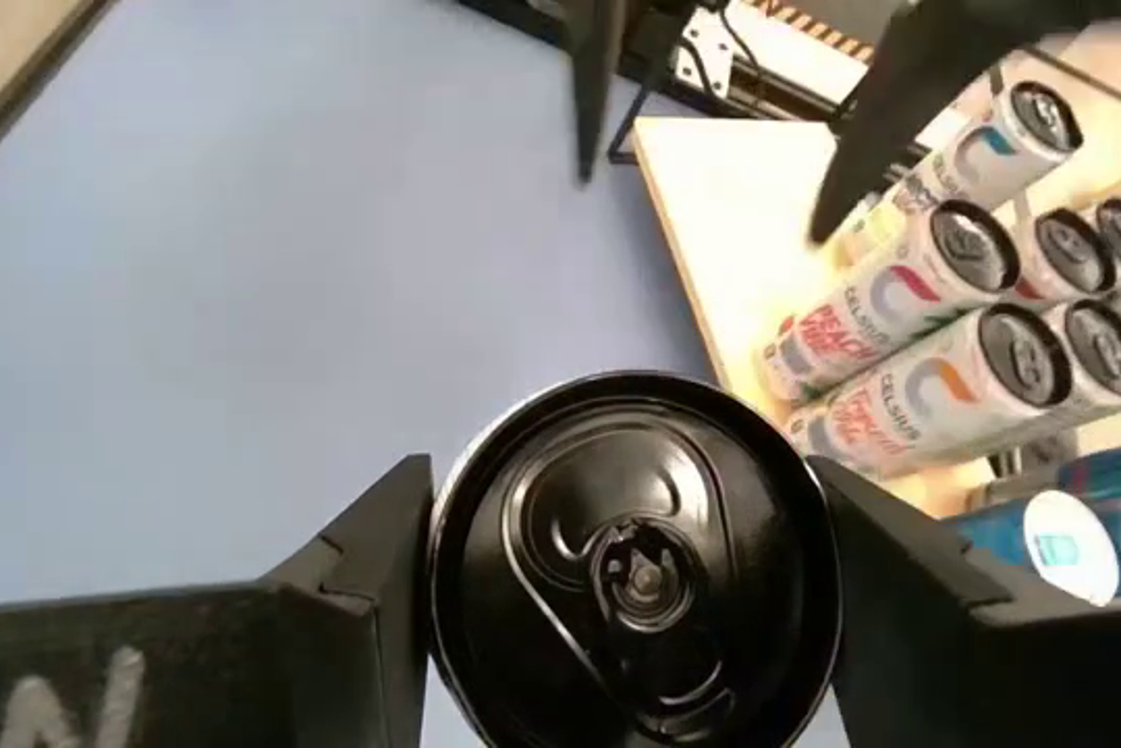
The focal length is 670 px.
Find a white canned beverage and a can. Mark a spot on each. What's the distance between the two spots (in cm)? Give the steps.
White canned beverage: pixel (947, 271), depth ~ 31.9 cm
Can: pixel (1045, 537), depth ~ 29.7 cm
Offset across the image ~ 12.6 cm
Depth offset = 31.9 - 29.7 = 2.2 cm
Straight-line distance = sqrt(offset across the image**2 + depth offset**2) = sqrt(12.6**2 + 2.2**2) = 12.8 cm
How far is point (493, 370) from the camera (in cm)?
42.6
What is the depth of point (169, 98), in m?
0.424
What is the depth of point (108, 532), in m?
0.320
